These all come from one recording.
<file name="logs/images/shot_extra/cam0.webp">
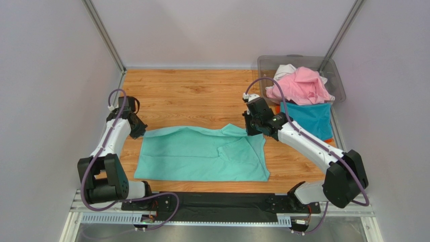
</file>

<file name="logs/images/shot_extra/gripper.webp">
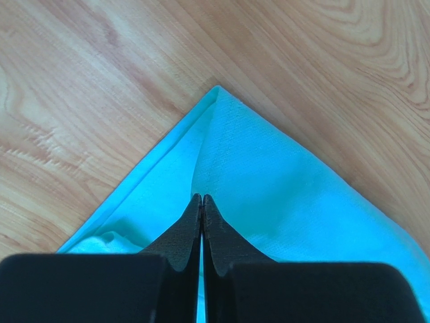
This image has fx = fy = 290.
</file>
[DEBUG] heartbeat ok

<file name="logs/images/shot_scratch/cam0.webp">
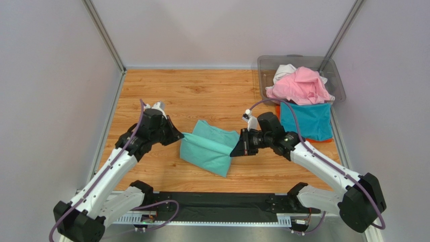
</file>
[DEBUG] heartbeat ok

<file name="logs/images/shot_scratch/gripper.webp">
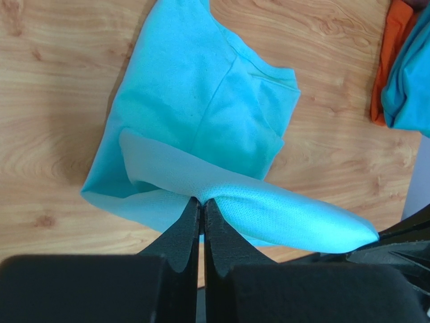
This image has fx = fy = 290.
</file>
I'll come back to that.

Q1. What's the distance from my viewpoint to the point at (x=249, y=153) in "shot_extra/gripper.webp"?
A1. Around 20.6 centimeters

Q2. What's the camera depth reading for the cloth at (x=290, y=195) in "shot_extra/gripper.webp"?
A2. Around 22.3 centimeters

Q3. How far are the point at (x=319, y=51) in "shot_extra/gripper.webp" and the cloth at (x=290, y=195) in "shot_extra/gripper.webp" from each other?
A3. Around 10.4 centimeters

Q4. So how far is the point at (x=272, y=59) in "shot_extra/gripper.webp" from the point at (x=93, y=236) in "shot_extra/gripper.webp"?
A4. Around 18.6 centimeters

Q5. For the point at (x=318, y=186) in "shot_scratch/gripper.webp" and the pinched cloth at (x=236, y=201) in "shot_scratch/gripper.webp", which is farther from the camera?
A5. The point at (x=318, y=186) in "shot_scratch/gripper.webp"

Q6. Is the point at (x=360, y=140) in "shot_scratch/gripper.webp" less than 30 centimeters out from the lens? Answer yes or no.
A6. No

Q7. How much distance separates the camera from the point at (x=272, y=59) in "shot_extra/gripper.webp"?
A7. Around 19.5 centimeters

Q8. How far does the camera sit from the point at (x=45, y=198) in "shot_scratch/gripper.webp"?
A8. Around 25.1 centimeters

